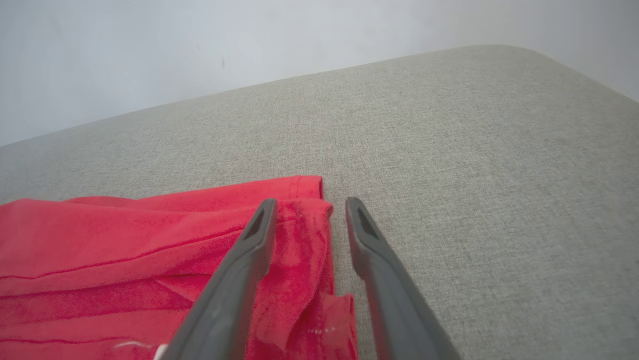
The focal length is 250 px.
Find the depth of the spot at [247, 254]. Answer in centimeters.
8.0 cm
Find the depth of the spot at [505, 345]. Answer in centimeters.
9.3 cm
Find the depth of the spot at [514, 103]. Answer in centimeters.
20.0 cm
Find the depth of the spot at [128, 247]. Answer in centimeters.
13.4 cm
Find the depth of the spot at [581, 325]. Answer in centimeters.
9.2 cm
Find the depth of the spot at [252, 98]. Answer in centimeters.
28.7 cm
